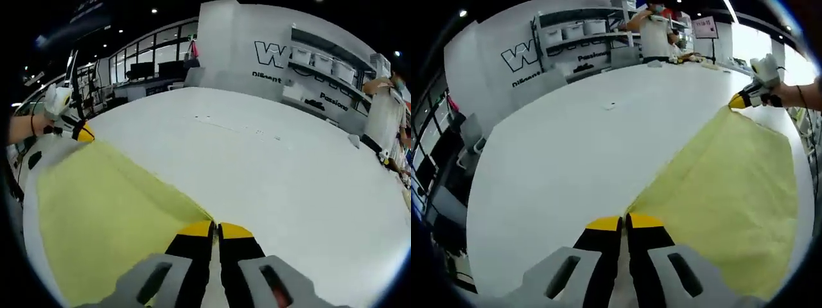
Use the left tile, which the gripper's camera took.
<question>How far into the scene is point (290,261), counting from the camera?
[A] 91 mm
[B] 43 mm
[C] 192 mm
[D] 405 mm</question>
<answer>[A]</answer>
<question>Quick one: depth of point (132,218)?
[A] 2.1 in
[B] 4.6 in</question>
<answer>[B]</answer>
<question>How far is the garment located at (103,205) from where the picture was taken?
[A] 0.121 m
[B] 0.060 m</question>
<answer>[A]</answer>
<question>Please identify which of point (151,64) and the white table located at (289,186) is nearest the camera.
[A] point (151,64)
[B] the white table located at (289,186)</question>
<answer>[B]</answer>
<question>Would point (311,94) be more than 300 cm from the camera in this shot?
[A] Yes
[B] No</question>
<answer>[B]</answer>
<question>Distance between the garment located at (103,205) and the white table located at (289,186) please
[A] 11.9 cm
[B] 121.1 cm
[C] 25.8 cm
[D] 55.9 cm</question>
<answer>[C]</answer>
